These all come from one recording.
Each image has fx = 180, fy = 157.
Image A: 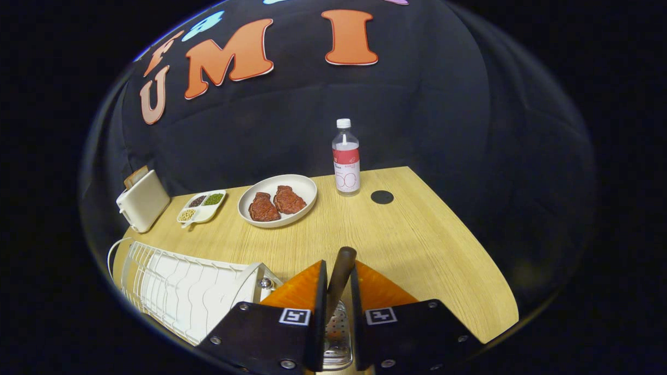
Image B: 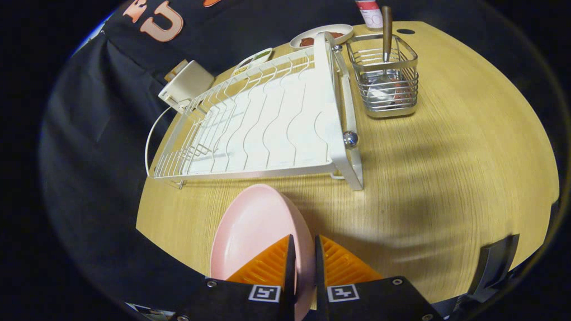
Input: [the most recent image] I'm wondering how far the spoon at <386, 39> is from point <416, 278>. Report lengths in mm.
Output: 321 mm.
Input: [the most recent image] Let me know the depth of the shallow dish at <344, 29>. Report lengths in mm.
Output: 377 mm.
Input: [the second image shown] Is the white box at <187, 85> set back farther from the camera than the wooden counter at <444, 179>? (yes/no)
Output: Yes.
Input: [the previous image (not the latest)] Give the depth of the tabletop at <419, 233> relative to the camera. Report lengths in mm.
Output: 269 mm.
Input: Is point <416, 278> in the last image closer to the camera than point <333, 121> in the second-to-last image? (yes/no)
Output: Yes.
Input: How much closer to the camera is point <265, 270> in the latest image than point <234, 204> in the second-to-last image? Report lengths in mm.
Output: 326 mm.
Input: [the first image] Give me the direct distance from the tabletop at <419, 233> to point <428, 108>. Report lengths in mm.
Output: 427 mm.
